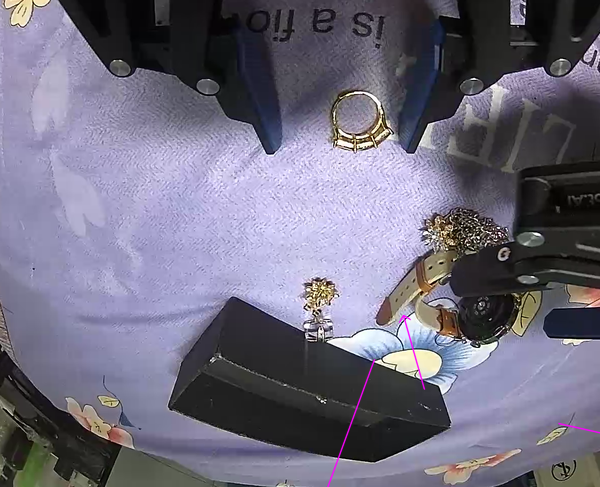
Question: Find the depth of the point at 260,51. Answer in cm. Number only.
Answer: 10.2

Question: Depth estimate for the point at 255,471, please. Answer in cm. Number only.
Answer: 35.1

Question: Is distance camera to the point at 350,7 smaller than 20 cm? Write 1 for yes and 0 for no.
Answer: 1

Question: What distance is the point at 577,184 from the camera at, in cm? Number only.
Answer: 5.7

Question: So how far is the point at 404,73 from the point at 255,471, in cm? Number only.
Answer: 47.4

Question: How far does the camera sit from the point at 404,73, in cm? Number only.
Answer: 10.2

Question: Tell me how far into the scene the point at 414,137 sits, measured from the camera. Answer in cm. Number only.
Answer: 10.0

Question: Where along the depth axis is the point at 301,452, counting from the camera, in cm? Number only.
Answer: 28.7

